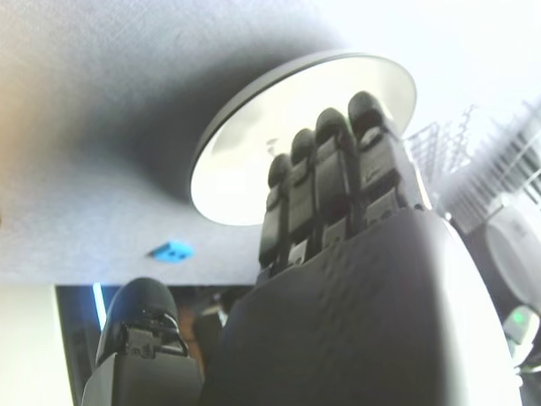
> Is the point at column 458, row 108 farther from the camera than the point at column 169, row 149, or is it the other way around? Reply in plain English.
I think the point at column 458, row 108.
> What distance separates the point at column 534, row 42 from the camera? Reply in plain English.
26.8cm from the camera.
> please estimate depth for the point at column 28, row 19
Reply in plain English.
Around 11.5cm.
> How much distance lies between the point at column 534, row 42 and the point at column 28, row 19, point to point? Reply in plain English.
Roughly 39.2cm.
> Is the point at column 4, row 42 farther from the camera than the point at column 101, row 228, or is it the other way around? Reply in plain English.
The point at column 101, row 228.
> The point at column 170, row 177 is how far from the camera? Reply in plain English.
Roughly 22.6cm from the viewpoint.
